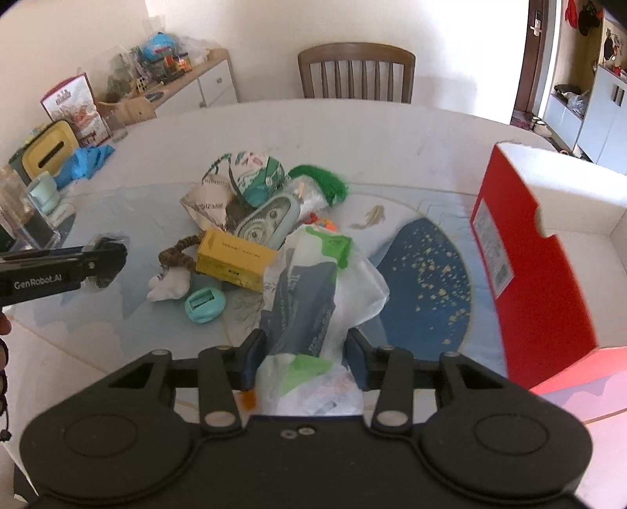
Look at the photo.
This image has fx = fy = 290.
The distance from the camera to the green tassel at 321,181 comes out to 0.32 m.
The distance from the camera to the teal geared case at 266,221 comes out to 0.29 m.
The distance from the camera to the small teal holder at 204,303 comes out to 0.25 m.
The distance from the camera to the open red box at 537,250 comes out to 0.17 m.
The distance from the camera to point 474,289 comes out to 0.25 m.
